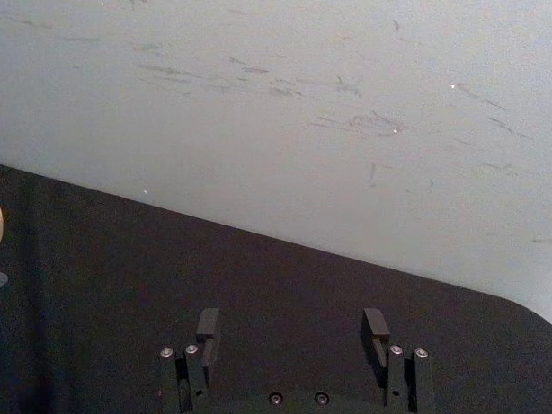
Compared with point 494,355, point 146,108 is farther from the lens by 7 centimetres.
